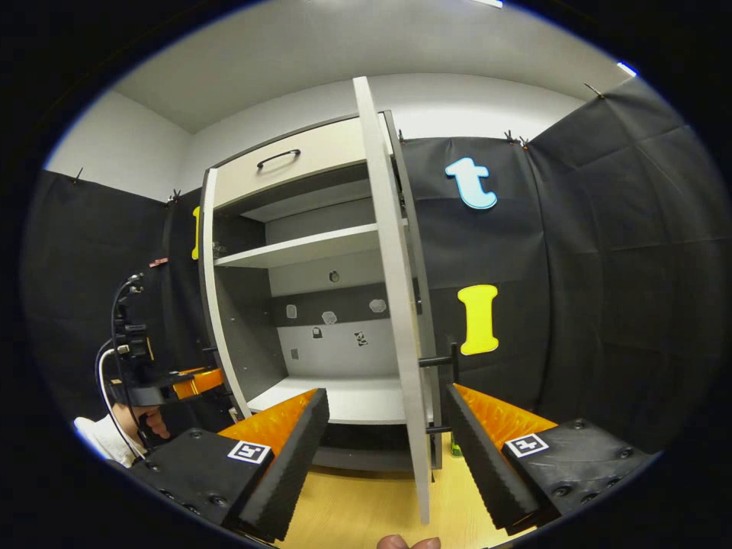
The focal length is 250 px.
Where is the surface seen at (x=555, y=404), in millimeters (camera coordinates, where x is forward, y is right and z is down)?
(653, 789, 621)

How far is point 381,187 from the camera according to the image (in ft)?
0.573

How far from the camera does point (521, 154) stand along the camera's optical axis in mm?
823

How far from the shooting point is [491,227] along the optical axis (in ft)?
2.689

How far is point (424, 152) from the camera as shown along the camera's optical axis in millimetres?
889

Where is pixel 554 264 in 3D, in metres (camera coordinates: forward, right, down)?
(0.748, 0.733, -0.048)

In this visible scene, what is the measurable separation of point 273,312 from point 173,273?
56.3 centimetres

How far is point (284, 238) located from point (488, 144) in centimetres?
97.4

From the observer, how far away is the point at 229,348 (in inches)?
20.97

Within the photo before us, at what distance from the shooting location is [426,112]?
0.940m

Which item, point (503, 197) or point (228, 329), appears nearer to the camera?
point (228, 329)

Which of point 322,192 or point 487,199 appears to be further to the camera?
point 487,199

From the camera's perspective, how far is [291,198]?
0.585 meters

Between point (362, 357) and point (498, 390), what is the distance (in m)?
0.608

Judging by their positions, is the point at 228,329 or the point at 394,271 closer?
the point at 394,271

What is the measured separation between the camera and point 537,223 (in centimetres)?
79.8

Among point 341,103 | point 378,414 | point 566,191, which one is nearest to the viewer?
point 378,414

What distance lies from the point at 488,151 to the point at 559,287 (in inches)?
28.26

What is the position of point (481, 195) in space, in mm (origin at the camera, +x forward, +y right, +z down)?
(827, 442, -351)

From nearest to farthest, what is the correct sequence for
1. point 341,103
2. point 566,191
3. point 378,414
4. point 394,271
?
point 394,271 → point 378,414 → point 566,191 → point 341,103

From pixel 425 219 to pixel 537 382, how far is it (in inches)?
36.27

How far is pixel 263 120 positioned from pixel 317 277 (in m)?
1.170

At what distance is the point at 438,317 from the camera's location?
2.752 feet
